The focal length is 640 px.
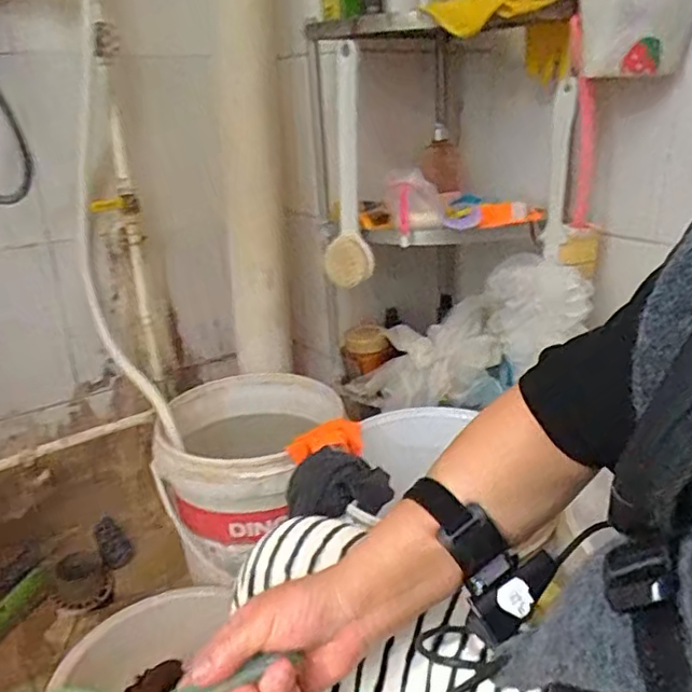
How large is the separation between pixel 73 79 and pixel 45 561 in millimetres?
886

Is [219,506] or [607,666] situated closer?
[607,666]

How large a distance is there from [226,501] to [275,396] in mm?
286

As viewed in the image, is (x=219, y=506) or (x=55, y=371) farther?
(x=55, y=371)

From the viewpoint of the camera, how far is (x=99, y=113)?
1.01 metres

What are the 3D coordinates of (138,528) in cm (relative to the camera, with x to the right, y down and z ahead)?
(-41.1, 36.2, 126.2)

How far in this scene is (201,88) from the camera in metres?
1.15

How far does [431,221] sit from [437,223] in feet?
0.05

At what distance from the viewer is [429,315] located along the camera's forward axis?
130.1cm

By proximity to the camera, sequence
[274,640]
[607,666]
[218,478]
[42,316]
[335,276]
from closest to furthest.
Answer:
[607,666]
[274,640]
[218,478]
[335,276]
[42,316]

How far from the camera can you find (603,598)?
262 millimetres

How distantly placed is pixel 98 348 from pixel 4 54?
1.684 ft

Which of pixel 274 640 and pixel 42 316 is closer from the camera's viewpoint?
pixel 274 640

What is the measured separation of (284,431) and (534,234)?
1.821 feet

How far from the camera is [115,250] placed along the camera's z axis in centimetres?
118.0

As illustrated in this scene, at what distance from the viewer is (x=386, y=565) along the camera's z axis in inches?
16.46

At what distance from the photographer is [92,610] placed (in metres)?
1.11

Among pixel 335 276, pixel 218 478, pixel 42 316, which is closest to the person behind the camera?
pixel 218 478

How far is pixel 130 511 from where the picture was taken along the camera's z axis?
1283 millimetres

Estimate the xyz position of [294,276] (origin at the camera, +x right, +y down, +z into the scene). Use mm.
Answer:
(-97, -132, 1206)

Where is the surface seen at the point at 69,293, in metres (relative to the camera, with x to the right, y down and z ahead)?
(-0.500, -0.095, 1.152)

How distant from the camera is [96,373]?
1.22 metres

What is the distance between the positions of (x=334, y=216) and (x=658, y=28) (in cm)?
52.2
